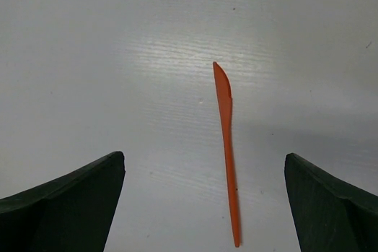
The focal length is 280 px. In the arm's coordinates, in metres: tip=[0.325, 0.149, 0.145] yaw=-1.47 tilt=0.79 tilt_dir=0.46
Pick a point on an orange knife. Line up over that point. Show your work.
Orange knife: at (225, 133)
Spot straight below the gripper: (253, 125)
Offset right in the image ≈ -0.027 m
Offset up in the image ≈ -0.008 m
Image right, in the arm's axes = (cos(yaw), sin(yaw)) = (cos(-1.47), sin(-1.47)) = (0.101, -0.995)
Image up, in the arm's axes = (-sin(yaw), cos(yaw)) = (0.995, 0.101)
Move = offset right · image right + offset up · image up = -0.027 · (0.101, -0.995) + (-0.008) · (0.995, 0.101) = (-0.011, 0.026) m
New position = tip + move = (0.325, 0.149) + (-0.011, 0.026) = (0.314, 0.175) m
Distance to move = √((-0.011)² + 0.026²) = 0.028 m
Already lined up (within 0.02 m)? 0.028 ≥ 0.02, so no
